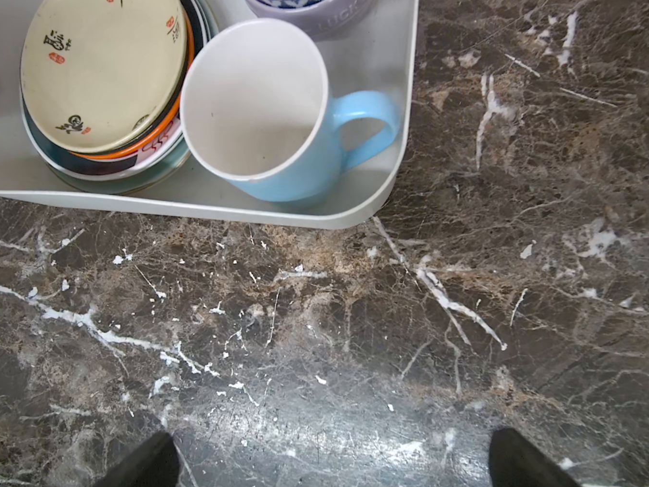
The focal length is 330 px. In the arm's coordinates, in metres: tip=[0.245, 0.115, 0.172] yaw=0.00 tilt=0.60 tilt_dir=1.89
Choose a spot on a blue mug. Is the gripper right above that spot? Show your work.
Blue mug: at (239, 77)
Spot straight below the gripper: (376, 353)
Error right in the picture ~ -0.071 m
Error up in the picture ~ 0.164 m
Picture right, in the arm's axes = (cos(yaw), sin(yaw)) = (cos(0.00), sin(0.00)) = (1.000, 0.000)
Picture up, in the arm's axes = (-sin(yaw), cos(yaw)) = (0.000, 1.000)
Move = error right * picture right + error up * picture up = -0.071 * (1.000, 0.000) + 0.164 * (0.000, 1.000) = (-0.071, 0.164) m
New position = tip + move = (0.245, 0.115) + (-0.071, 0.164) = (0.174, 0.279) m
Distance to move = sqrt((-0.071)**2 + 0.164**2) = 0.179 m
Lined up (within 0.02 m)? 0.179 >= 0.02, so no
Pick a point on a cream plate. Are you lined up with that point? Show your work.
Cream plate: at (104, 49)
Spot straight below the gripper: (376, 353)
Error right in the picture ~ -0.208 m
Error up in the picture ~ 0.227 m
Picture right, in the arm's axes = (cos(yaw), sin(yaw)) = (cos(0.00), sin(0.00)) = (1.000, 0.000)
Picture up, in the arm's axes = (-sin(yaw), cos(yaw)) = (0.000, 1.000)
Move = error right * picture right + error up * picture up = -0.208 * (1.000, 0.000) + 0.227 * (0.000, 1.000) = (-0.208, 0.227) m
New position = tip + move = (0.245, 0.115) + (-0.208, 0.227) = (0.037, 0.342) m
Distance to move = sqrt((-0.208)**2 + 0.227**2) = 0.308 m
Lined up (within 0.02 m)? 0.308 >= 0.02, so no
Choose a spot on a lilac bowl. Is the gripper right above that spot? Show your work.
Lilac bowl: at (323, 17)
Spot straight below the gripper: (376, 353)
Error right in the picture ~ -0.029 m
Error up in the picture ~ 0.225 m
Picture right, in the arm's axes = (cos(yaw), sin(yaw)) = (cos(0.00), sin(0.00)) = (1.000, 0.000)
Picture up, in the arm's axes = (-sin(yaw), cos(yaw)) = (0.000, 1.000)
Move = error right * picture right + error up * picture up = -0.029 * (1.000, 0.000) + 0.225 * (0.000, 1.000) = (-0.029, 0.225) m
New position = tip + move = (0.245, 0.115) + (-0.029, 0.225) = (0.216, 0.340) m
Distance to move = sqrt((-0.029)**2 + 0.225**2) = 0.227 m
Lined up (within 0.02 m)? 0.227 >= 0.02, so no
